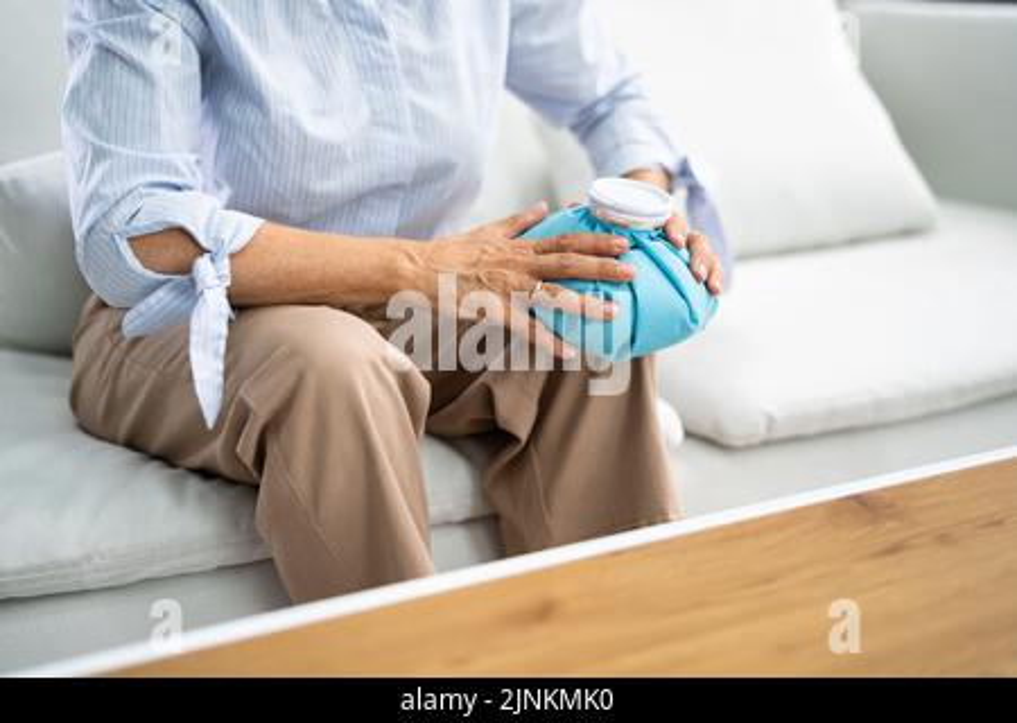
the beige trousers depth (feet) = 5
depth to the white cap on ice pack @ (629, 202) (feet) = 5
the beige trousers @ (369, 439) to the blue ice pack @ (647, 292) dist (feet) = 1
